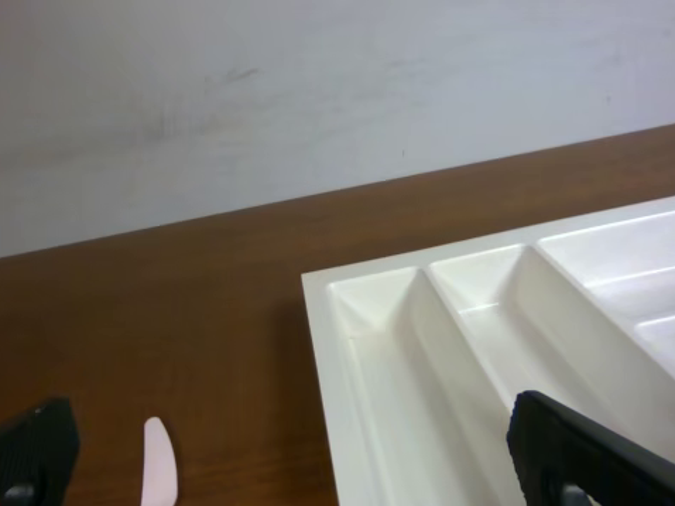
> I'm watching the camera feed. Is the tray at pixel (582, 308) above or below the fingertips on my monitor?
above
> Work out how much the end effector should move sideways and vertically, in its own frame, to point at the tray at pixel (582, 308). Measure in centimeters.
right 17.8 and down 8.2
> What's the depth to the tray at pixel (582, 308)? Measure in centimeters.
28.3
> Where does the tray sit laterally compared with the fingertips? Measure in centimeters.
right 17.8
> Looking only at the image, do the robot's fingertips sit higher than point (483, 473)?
yes
